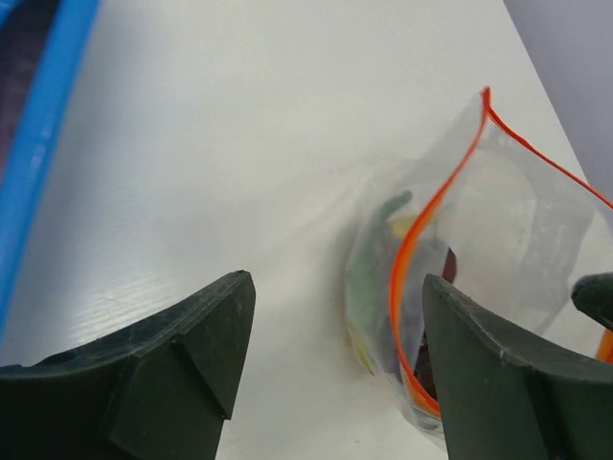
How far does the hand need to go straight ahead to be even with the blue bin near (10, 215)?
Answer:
5.2 centimetres
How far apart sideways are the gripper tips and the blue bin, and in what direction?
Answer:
left: 16.4 centimetres
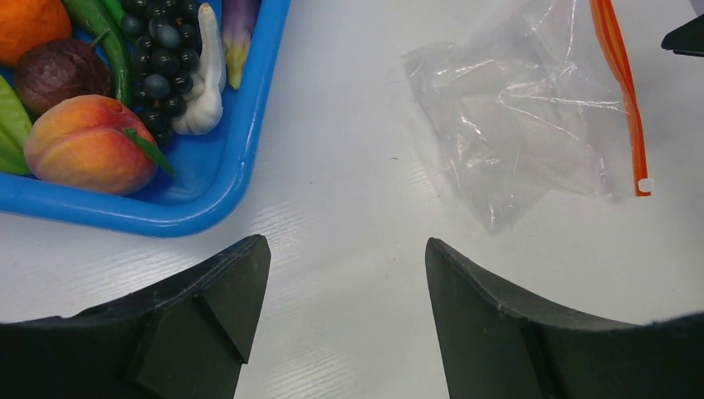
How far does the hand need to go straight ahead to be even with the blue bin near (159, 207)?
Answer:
3.3 centimetres
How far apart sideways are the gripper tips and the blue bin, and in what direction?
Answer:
left: 9.8 centimetres
